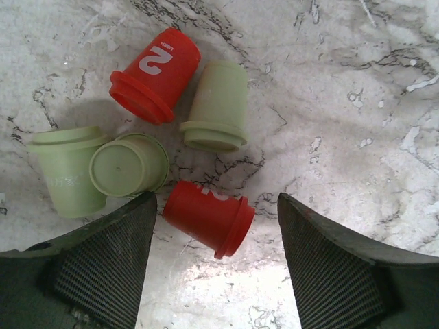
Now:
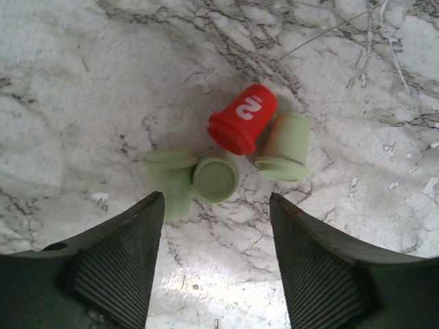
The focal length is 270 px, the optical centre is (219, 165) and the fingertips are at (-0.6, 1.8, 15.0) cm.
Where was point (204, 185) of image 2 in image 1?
[104, 176]
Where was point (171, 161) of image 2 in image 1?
[65, 141]
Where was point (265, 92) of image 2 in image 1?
[178, 37]
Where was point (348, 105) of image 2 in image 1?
[298, 48]
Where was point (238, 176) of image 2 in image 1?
[155, 157]
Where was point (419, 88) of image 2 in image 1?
[386, 17]
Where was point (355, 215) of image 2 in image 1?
[321, 184]
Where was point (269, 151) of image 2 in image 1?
[193, 114]
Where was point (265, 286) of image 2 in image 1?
[220, 282]
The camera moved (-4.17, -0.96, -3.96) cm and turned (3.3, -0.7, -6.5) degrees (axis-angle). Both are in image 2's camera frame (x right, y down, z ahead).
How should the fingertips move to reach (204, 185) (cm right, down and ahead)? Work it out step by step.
In image 1: (104, 176)
Lens distortion: small
Corrected for the turn = (104, 176) rotated by (-3.3, 0.7, 6.5) degrees = (106, 179)
Shift in x = 106 - 204 = -98 px
Pixels from centre = 106 - 219 = -113 px
Depth = (focal length · move right - pixels from centre · move ahead) / shift = (270 · (-4.17) - (-113) · (-3.96)) / (-98) = (-1125.9 - 447.48) / (-98) = -1573.38 / (-98) = 16.1 cm
Right of the camera = (x - centre x) · depth / focal length = (204 - 219) · 16.1 / 270 = -0.9 cm
Down from the camera = (y - centre y) · depth / focal length = (185 - 165) · 16.1 / 270 = 1.2 cm
From the fingertips = (right, down, depth) - fingertips = (-0.9, 1.2, 16.1) - (-0.6, 1.8, 15.0) = (-0.3, -0.6, 1.1) cm
Would closing now pinch that exact spot? maybe
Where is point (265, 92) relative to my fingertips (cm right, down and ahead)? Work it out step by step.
In image 1: (178, 37)
Lens distortion: small
Corrected for the turn = (178, 37) rotated by (-3.3, 0.7, 6.5) degrees = (196, 52)
Shift in x = 196 - 265 = -69 px
Pixels from centre = 196 - 219 = -23 px
Depth = (focal length · move right - pixels from centre · move ahead) / shift = (270 · (-4.17) - (-23) · (-3.96)) / (-69) = (-1125.9 - 91.08) / (-69) = -1216.98 / (-69) = 17.6 cm
Right of the camera = (x - centre x) · depth / focal length = (265 - 219) · 17.6 / 270 = 3.0 cm
Down from the camera = (y - centre y) · depth / focal length = (92 - 165) · 17.6 / 270 = -4.8 cm
From the fingertips = (right, down, depth) - fingertips = (3.0, -4.8, 17.6) - (-0.6, 1.8, 15.0) = (3.6, -6.6, 2.6) cm
Would closing now pinch that exact spot? no
